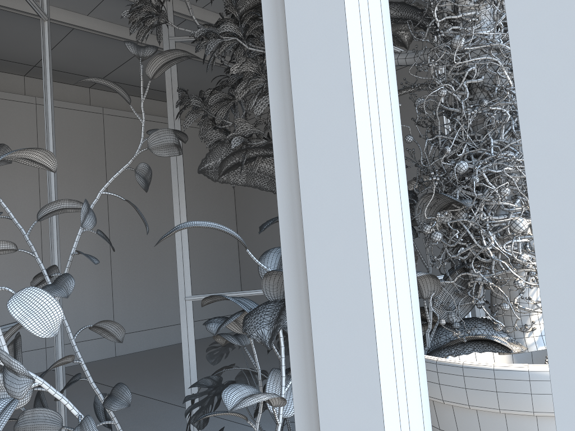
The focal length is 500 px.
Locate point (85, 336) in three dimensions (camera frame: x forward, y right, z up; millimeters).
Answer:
(7259, -2943, -1772)

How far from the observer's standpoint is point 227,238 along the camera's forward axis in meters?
9.29

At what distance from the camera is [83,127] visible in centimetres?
761

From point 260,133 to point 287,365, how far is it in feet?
16.1

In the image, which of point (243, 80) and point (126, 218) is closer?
point (243, 80)

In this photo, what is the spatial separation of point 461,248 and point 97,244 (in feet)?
20.4

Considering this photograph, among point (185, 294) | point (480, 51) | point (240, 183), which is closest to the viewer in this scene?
point (480, 51)

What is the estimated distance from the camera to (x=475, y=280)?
3.21 ft

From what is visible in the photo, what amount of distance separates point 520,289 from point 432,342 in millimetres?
236

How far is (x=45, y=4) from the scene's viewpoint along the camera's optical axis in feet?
6.13

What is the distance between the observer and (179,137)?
143cm

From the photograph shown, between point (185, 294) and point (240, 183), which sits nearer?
point (240, 183)

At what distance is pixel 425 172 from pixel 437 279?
28 cm

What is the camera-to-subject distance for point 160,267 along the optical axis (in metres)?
8.25

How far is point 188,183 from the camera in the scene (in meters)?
8.82

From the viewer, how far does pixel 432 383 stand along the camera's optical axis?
89 cm

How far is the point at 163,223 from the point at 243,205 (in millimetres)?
1613

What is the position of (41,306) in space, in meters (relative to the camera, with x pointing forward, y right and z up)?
(0.76, -0.37, -0.14)

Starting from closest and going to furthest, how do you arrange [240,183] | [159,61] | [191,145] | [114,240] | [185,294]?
[159,61] < [240,183] < [185,294] < [114,240] < [191,145]

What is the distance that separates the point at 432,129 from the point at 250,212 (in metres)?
8.08

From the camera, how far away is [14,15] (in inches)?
227

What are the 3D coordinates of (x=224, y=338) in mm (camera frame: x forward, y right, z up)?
(1119, -141, -277)

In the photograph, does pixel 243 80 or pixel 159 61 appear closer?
pixel 159 61
